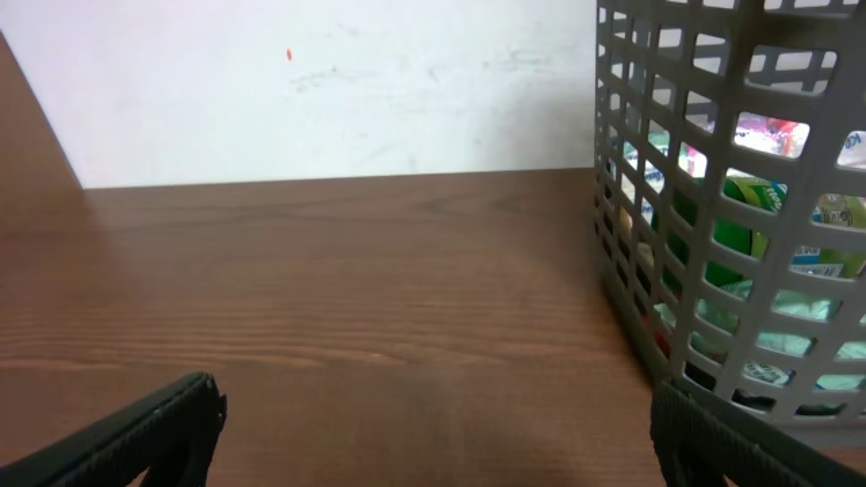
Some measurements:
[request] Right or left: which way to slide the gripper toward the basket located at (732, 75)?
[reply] Right.
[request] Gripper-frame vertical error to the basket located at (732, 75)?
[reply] Up by 5.8 centimeters.
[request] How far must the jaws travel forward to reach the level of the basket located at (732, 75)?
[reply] 9.7 centimeters.
